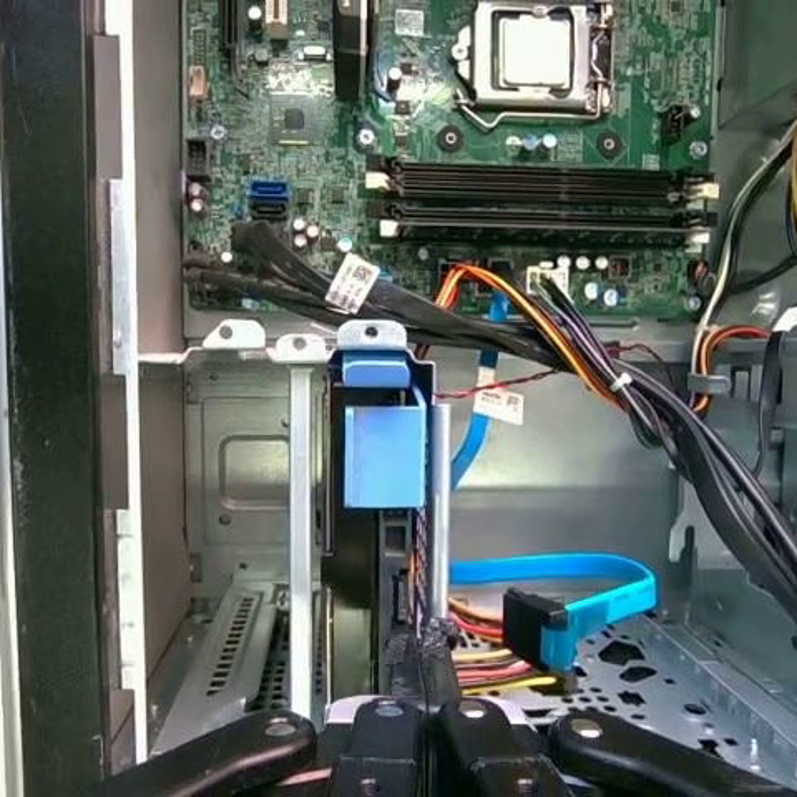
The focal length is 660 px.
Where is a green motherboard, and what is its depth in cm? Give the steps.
Location: (266, 117)
Opposite edges: (186, 159), (708, 159)
Size in the image = 708 - 186 = 522 px
True size ≈ 24.0 cm
Distance = focal length × true size / size in the image = 660 × 24.0 / 522 = 30.3 cm
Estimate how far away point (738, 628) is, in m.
0.292
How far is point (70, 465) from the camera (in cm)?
14.6
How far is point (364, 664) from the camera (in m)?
0.177
